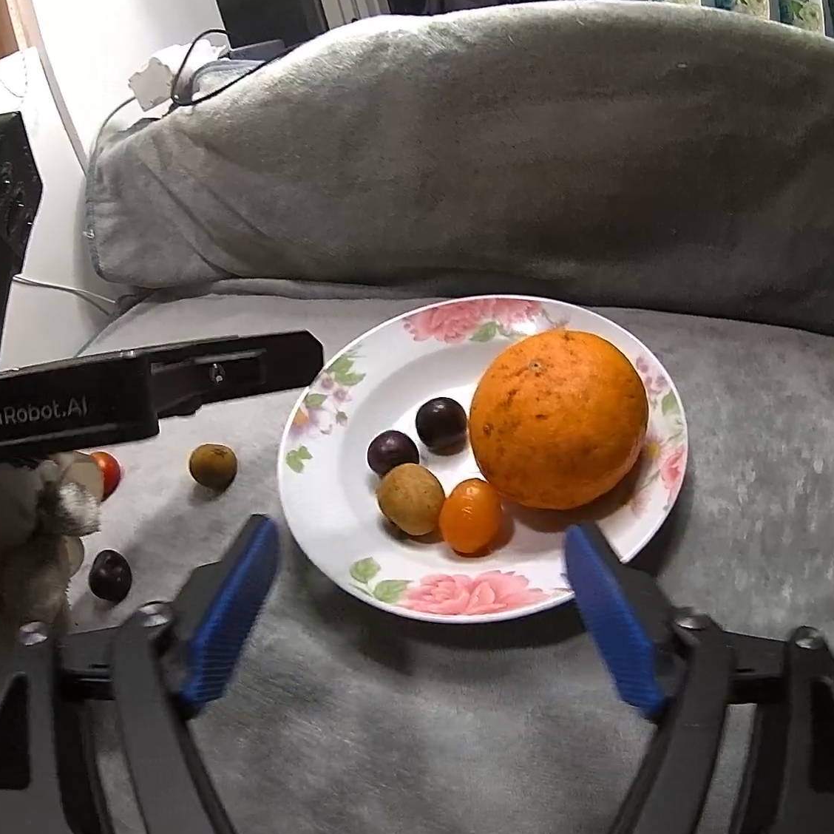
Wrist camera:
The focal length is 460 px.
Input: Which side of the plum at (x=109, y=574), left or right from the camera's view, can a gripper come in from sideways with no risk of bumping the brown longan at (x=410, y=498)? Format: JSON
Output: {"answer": "left"}
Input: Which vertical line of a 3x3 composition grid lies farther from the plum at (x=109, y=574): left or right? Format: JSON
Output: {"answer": "right"}
